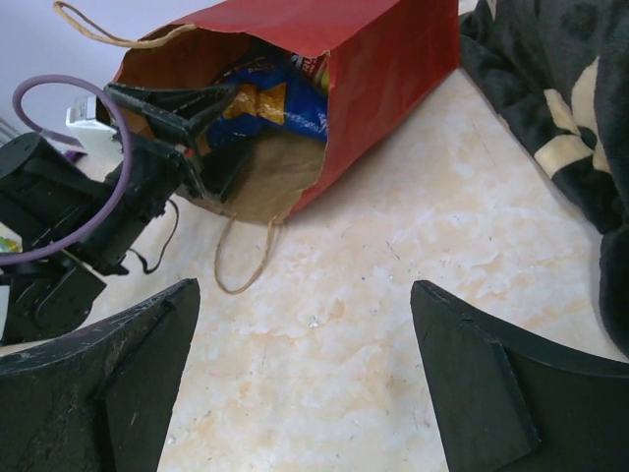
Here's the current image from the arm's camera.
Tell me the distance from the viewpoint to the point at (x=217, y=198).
~17.3 inches
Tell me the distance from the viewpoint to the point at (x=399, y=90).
~14.5 inches
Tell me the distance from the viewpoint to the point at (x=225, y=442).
~13.1 inches
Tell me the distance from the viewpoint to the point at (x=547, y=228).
~12.6 inches
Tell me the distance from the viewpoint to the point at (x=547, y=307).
~11.5 inches
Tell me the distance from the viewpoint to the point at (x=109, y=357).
~3.3 inches
